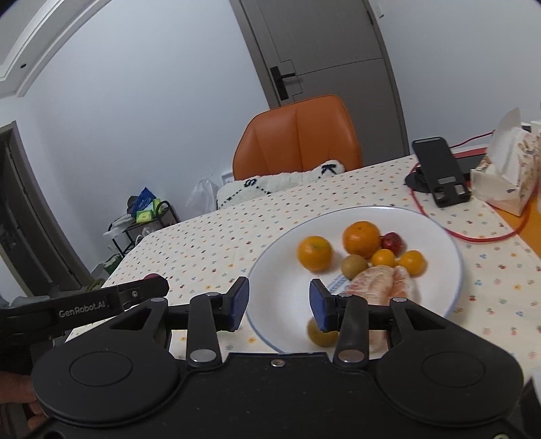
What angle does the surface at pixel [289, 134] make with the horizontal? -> 73 deg
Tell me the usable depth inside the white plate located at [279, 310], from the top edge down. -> 3.3 centimeters
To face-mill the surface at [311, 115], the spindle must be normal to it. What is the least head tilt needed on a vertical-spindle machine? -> 59 deg
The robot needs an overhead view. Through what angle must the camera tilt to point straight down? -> 65 deg
